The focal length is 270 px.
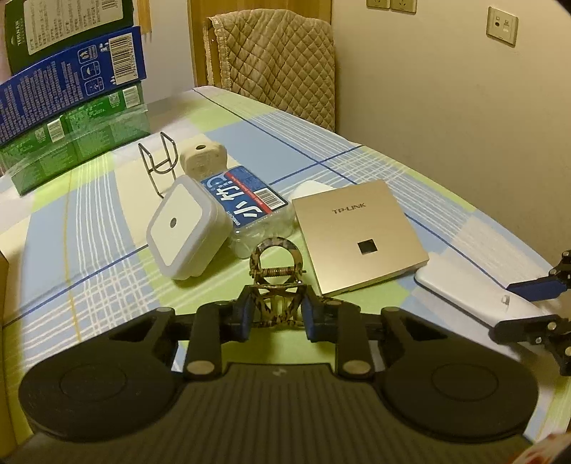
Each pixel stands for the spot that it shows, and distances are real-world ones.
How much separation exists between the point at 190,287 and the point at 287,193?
134mm

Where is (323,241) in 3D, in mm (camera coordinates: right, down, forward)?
(32, 11, 192)

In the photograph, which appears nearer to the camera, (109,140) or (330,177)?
(330,177)

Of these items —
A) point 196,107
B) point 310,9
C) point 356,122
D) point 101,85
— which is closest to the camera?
point 101,85

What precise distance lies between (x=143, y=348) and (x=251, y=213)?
0.14 meters

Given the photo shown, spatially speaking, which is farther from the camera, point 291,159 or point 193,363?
point 291,159

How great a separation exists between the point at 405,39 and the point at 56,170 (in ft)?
2.91

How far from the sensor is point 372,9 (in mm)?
577

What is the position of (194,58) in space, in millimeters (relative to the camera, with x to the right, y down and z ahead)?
(-207, -410, 534)

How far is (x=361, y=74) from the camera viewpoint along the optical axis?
0.75 metres

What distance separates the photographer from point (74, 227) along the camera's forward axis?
9.11 inches

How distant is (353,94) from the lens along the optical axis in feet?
2.67

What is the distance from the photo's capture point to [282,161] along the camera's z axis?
312 millimetres

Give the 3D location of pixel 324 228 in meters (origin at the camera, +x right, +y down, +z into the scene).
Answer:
(0.033, 0.002, 0.198)

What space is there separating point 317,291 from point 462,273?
0.12 meters

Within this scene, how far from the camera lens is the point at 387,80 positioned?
69.1 cm

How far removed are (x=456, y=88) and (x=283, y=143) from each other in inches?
22.70

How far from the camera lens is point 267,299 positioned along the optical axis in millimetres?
136

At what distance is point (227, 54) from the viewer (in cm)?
51.8

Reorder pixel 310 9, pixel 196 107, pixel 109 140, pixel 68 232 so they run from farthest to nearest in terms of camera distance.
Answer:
1. pixel 310 9
2. pixel 196 107
3. pixel 109 140
4. pixel 68 232

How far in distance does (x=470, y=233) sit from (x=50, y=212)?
494 millimetres

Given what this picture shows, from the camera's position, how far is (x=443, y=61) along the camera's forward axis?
0.52 metres

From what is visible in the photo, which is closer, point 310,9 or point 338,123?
point 310,9
